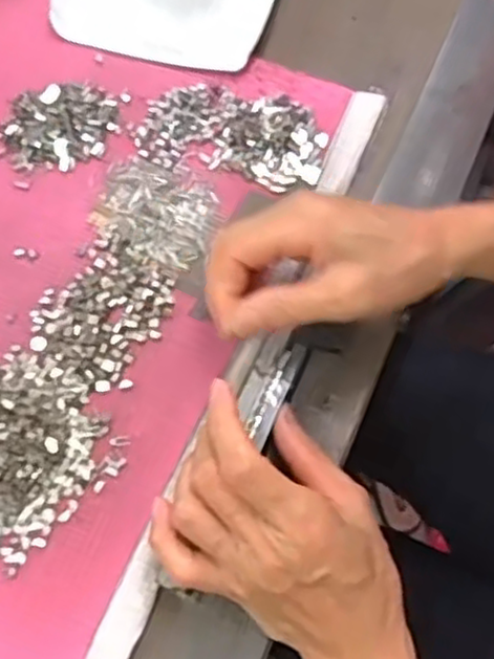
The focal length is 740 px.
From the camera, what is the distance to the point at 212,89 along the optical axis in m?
0.478

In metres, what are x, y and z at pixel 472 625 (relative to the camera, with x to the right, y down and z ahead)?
(0.174, 0.227, 0.589)

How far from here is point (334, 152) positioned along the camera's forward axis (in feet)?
1.504

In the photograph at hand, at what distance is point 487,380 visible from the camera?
0.548 metres

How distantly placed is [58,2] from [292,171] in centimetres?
21.1

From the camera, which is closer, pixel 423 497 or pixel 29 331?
pixel 29 331

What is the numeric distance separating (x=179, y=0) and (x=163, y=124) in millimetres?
114

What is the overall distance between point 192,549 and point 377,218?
0.582 ft

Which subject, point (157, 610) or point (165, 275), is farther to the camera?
point (165, 275)

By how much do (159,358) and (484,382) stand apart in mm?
257

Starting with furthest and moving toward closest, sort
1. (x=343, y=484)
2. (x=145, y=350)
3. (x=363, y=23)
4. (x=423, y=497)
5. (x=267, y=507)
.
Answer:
(x=423, y=497), (x=363, y=23), (x=145, y=350), (x=343, y=484), (x=267, y=507)

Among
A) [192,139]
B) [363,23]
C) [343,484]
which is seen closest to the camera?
[343,484]

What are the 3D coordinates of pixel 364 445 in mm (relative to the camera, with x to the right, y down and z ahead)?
(95, 93, 605)

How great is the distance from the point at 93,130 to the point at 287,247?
0.188m

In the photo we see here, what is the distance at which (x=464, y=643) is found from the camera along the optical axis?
58.9 cm

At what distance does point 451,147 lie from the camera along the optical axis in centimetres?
46.8

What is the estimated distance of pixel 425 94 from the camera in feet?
1.578

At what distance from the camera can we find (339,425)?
1.365 ft

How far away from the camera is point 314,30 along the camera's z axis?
50.9 centimetres

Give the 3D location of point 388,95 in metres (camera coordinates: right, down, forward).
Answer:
(0.096, -0.158, 0.487)

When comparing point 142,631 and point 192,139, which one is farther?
point 192,139

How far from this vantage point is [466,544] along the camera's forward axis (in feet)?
1.957

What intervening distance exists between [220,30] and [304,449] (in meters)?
0.291
